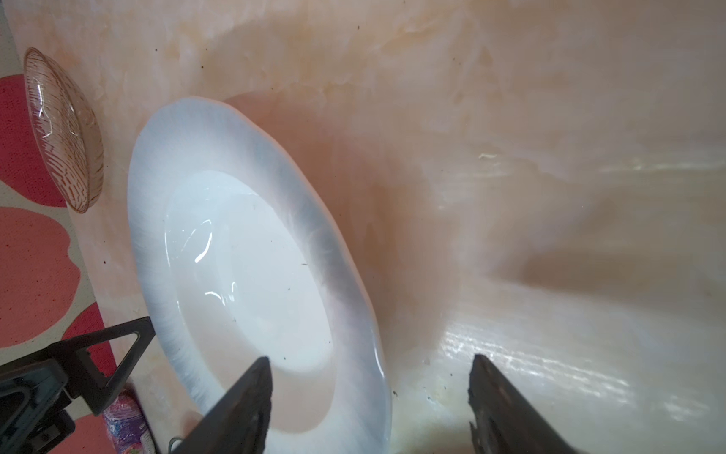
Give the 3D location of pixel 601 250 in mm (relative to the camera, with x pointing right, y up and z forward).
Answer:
(82, -7, 97)

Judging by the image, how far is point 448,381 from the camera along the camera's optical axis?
0.467 feet

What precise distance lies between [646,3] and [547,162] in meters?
0.046

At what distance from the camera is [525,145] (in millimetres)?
101

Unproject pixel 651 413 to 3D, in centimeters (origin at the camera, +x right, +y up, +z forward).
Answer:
(10.2, -6.2, 10.2)

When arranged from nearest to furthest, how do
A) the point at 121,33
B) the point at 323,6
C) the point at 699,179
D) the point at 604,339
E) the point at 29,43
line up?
the point at 699,179
the point at 604,339
the point at 323,6
the point at 121,33
the point at 29,43

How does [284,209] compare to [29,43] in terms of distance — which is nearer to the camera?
[284,209]

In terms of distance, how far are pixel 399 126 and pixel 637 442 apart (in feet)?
0.474

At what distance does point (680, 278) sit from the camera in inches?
3.50

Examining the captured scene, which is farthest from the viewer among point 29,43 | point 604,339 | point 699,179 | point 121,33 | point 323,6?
point 29,43

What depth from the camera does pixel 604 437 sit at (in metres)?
0.112

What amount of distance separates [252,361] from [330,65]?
19.1 centimetres

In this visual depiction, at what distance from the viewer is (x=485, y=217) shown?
0.114 m

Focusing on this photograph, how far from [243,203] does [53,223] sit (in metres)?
0.467

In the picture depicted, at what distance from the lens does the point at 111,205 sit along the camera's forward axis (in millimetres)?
313

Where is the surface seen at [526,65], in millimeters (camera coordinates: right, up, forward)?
(56, 52, 95)

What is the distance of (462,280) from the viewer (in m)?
0.126

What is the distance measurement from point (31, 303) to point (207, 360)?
44.0 cm

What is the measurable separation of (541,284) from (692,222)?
0.045m

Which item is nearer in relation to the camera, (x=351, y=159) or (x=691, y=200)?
(x=691, y=200)

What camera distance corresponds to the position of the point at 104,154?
0.291 meters

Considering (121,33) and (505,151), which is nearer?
(505,151)

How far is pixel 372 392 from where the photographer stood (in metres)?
0.120
